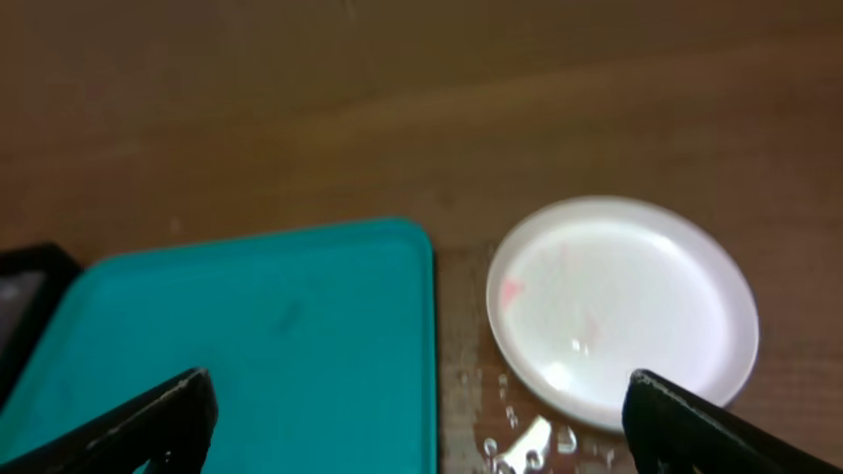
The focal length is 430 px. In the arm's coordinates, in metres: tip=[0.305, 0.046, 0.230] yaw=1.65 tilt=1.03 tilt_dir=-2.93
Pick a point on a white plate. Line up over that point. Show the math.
White plate: at (619, 310)
Spot straight below the gripper: below the picture
Error right in the picture: about 0.109 m
Error up in the picture: about 0.116 m
Picture right, in the arm's axes = (cos(yaw), sin(yaw)) = (cos(1.65), sin(1.65)) = (-0.079, 0.997)
Picture up, in the arm's axes = (-sin(yaw), cos(yaw)) = (-0.997, -0.079)
Move = error right * picture right + error up * picture up = 0.109 * (-0.079, 0.997) + 0.116 * (-0.997, -0.079) = (-0.124, 0.100) m
Goal = tip + move = (0.305, 0.046) + (-0.124, 0.100) = (0.181, 0.146) m
Length of the move = sqrt((-0.124)^2 + 0.100^2) = 0.159 m
Lined up before the move (within 0.02 m)? 0.159 >= 0.02, so no
